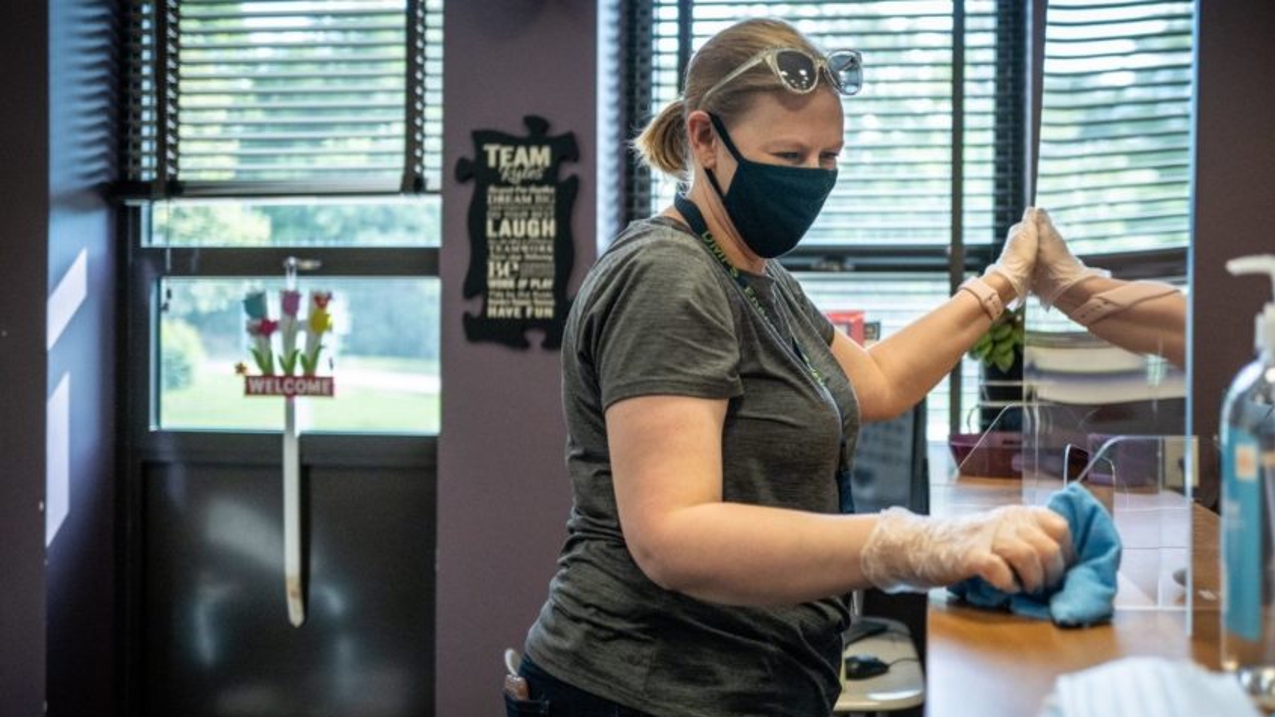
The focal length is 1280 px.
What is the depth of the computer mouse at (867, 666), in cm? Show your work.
Endpoints: (844, 668), (890, 668)
Physical size: about 9.2 cm
Apparent size = 890 - 844 = 46 px
Depth = focal length * physical size / apparent size = 1280 * 9.2 / 46 = 256.0 cm
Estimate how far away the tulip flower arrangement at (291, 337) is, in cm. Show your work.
Endpoints: (244, 330), (333, 330)
Physical size: about 23.1 cm
Apparent size = 333 - 244 = 89 px
Depth = focal length * physical size / apparent size = 1280 * 23.1 / 89 = 332.2 cm
